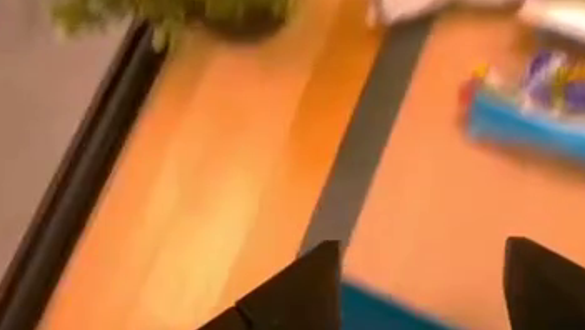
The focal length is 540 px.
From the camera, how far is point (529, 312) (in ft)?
0.288

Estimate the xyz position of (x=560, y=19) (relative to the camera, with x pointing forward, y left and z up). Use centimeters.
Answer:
(27.3, -14.4, 7.9)

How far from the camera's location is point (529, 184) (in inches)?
10.80

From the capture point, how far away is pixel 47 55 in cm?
138.5

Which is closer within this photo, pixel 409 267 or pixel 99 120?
pixel 409 267

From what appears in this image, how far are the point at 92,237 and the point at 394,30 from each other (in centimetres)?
21.6

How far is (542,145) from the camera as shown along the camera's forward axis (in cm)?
27.8

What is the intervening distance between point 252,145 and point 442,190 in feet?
0.374

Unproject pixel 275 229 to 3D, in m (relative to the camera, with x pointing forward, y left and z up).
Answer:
(0.302, 0.008, -0.036)

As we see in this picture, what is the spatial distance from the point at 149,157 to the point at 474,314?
0.683ft

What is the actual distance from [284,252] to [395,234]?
62mm

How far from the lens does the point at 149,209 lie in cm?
32.7

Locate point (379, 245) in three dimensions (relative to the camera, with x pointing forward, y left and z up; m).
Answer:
(0.284, -0.047, -0.043)

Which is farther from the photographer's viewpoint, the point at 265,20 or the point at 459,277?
the point at 265,20

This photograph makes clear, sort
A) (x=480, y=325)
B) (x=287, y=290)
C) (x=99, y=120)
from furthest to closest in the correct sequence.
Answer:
(x=99, y=120)
(x=480, y=325)
(x=287, y=290)

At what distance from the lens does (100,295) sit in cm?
31.5

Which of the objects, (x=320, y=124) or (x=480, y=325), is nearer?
(x=480, y=325)

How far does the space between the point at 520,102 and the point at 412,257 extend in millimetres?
98

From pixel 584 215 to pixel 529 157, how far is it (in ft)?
0.138

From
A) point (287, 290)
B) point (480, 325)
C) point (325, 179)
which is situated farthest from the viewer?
point (325, 179)

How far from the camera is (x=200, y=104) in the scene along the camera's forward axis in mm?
343

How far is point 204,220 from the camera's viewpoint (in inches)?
12.41

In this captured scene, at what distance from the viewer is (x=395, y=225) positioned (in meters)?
0.286
